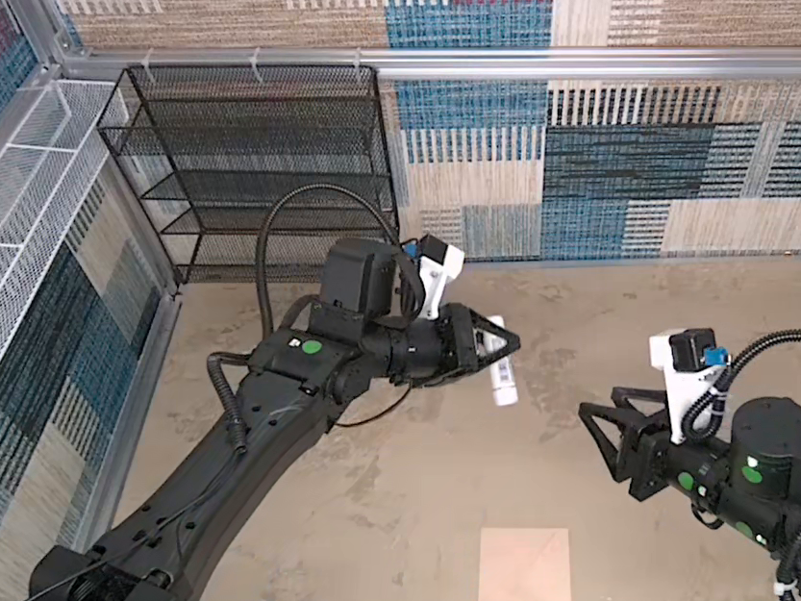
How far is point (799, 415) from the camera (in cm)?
52.6
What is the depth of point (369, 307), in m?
0.633
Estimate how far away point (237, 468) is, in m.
0.501
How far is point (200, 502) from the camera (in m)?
0.477
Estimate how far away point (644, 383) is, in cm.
107.8
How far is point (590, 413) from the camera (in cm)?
67.2
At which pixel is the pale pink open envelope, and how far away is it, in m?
(524, 600), 0.882 m
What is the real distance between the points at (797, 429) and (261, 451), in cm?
38.0
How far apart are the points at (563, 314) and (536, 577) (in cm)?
43.5
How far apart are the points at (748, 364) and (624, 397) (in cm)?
14.8
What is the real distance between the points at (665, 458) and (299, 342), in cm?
31.9
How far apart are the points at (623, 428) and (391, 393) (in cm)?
51.5
